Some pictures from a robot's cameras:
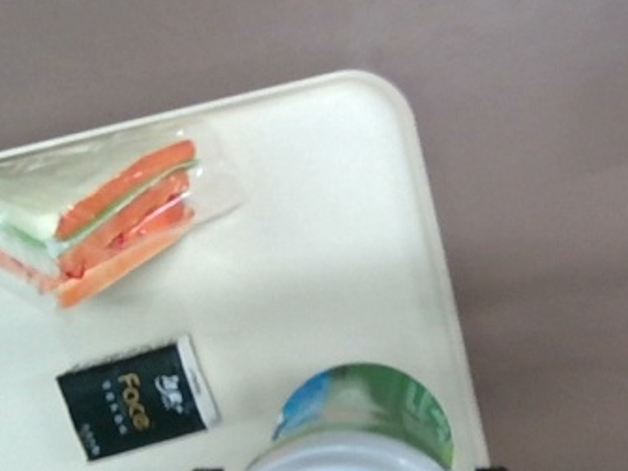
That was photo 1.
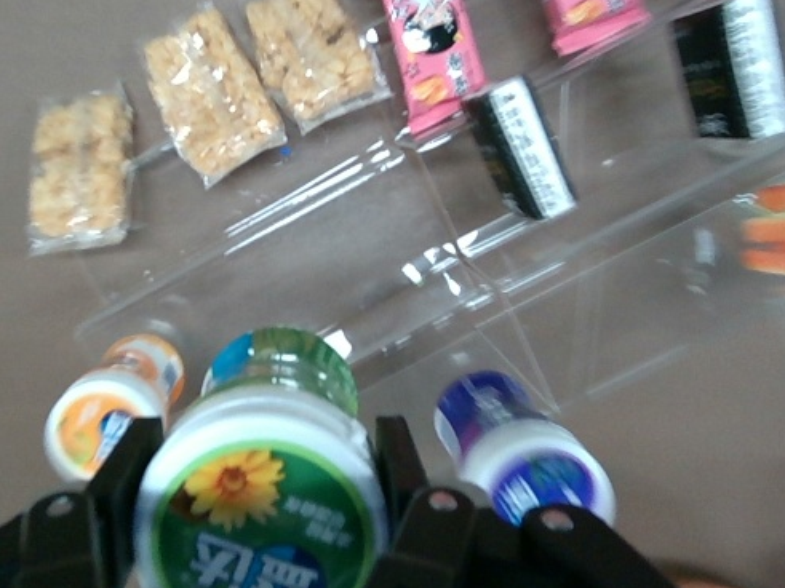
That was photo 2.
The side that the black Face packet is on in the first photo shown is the left.
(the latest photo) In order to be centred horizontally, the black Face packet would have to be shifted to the left.
